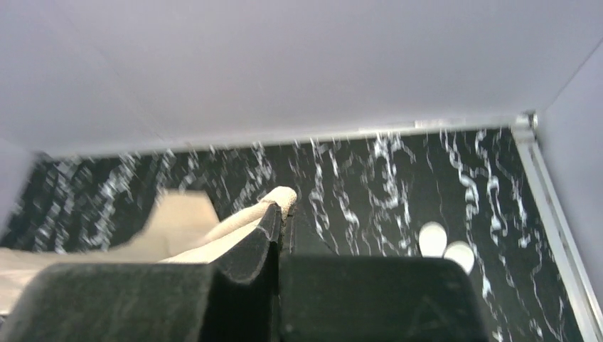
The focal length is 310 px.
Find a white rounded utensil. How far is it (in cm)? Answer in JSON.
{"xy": [432, 234], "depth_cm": 52.8}
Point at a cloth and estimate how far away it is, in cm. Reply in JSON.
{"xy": [183, 236], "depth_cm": 58.8}
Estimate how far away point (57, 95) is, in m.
0.597
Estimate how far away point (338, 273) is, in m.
0.033
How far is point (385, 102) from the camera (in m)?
0.593
